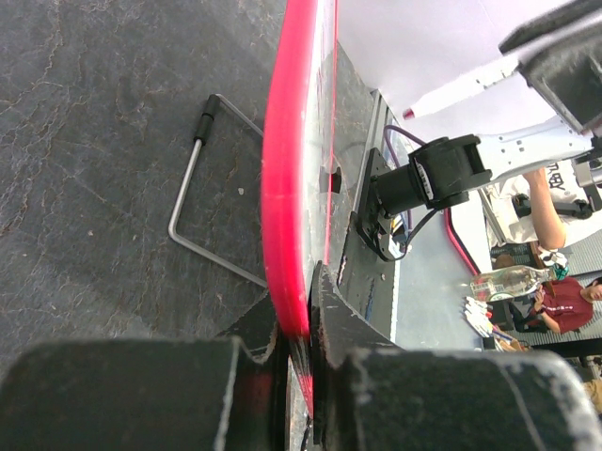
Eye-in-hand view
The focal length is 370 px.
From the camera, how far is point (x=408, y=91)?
0.742 metres
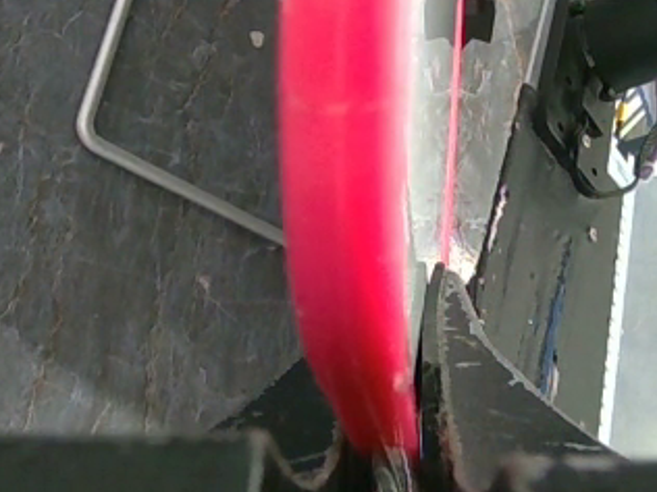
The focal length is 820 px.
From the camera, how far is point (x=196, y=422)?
0.255 metres
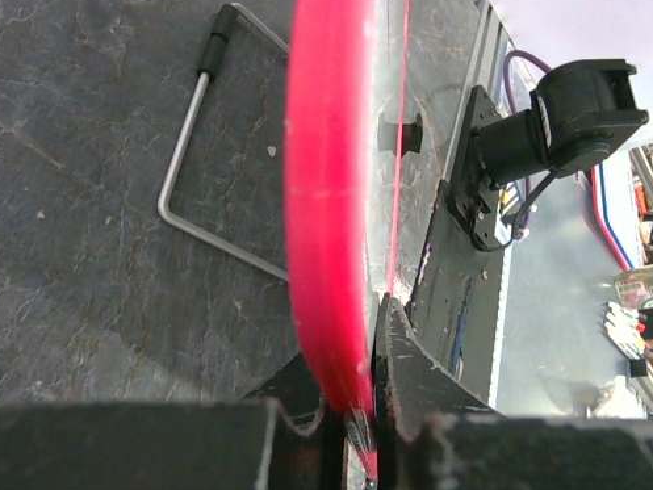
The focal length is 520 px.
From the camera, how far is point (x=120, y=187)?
0.236 metres
